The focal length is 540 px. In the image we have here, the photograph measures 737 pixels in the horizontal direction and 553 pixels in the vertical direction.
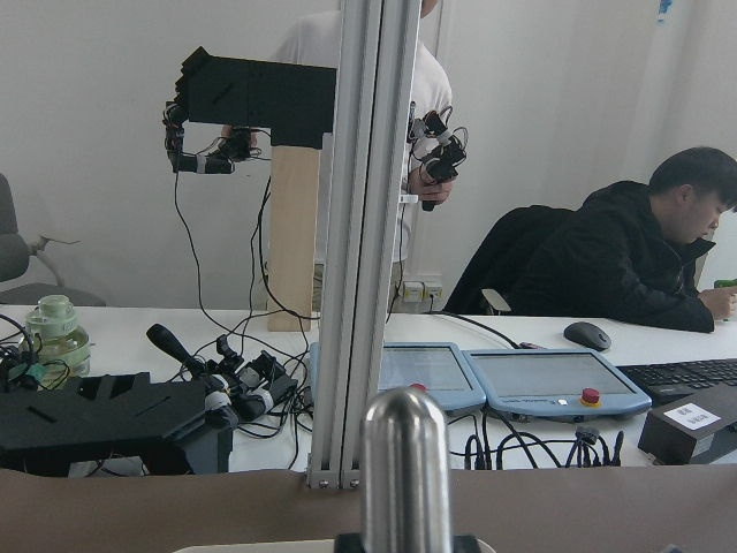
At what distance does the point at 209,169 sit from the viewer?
3.855ft

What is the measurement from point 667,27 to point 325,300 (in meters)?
2.226

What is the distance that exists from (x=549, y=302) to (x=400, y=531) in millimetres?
1535

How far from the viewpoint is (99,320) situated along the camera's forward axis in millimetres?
1138

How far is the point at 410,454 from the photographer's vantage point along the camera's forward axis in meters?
0.115

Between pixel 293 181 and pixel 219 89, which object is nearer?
pixel 219 89

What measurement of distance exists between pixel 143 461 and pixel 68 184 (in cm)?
202.8

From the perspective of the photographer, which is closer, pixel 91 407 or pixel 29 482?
pixel 29 482

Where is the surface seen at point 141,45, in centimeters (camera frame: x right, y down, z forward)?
(-90.8, -93.3, 212.9)

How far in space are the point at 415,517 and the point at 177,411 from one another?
59.9cm

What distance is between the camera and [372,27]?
1.403 feet

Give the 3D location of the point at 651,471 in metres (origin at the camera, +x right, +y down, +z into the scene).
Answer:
(0.342, 0.233, 0.649)

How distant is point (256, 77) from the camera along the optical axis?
98.0 centimetres

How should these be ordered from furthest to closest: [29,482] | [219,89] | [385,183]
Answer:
[219,89] > [29,482] > [385,183]

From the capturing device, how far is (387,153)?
1.510 ft

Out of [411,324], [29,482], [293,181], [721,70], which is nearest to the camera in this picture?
[29,482]

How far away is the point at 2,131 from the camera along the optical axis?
2164mm

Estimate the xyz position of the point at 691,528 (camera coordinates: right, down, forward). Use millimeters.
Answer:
(340, 262, 562)

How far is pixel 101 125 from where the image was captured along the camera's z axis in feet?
7.230

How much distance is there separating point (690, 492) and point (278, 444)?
21.37 inches

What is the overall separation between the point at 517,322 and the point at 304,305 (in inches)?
21.00

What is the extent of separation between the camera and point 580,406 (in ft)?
2.995
